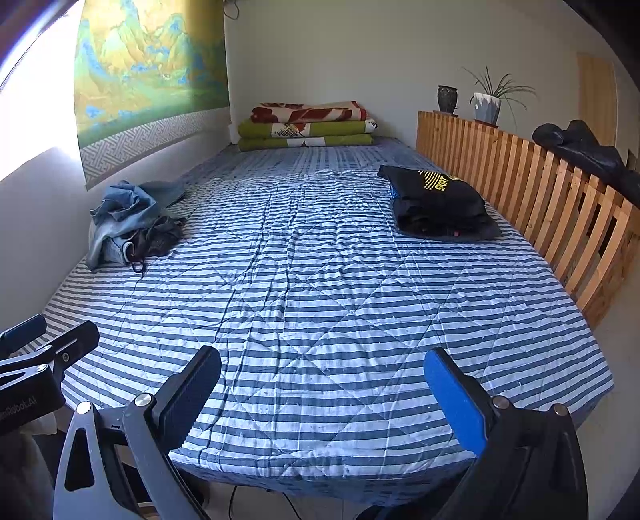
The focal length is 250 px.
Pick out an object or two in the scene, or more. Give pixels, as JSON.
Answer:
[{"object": "wooden rail", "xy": [540, 200]}]

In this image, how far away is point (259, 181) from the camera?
2.737ft

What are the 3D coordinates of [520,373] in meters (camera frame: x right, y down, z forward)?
(0.276, 0.134, 0.236)

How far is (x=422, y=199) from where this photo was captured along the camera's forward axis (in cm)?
43.0

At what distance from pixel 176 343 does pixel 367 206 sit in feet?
1.742

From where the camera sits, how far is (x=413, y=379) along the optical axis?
0.259 meters

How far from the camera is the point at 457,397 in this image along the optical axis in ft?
0.259

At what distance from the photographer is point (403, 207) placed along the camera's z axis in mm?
436

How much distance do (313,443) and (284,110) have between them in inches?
65.63

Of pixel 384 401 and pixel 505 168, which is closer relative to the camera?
pixel 384 401

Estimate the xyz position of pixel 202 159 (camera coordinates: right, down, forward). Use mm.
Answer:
(-782, -784, 1382)

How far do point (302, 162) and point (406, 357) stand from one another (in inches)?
40.56

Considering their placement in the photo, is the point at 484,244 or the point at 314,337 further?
the point at 484,244

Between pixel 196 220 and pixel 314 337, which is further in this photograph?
pixel 196 220

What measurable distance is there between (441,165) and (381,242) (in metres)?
0.920

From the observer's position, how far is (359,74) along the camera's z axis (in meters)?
1.421

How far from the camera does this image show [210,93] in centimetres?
124.4

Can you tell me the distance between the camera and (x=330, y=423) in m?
0.226
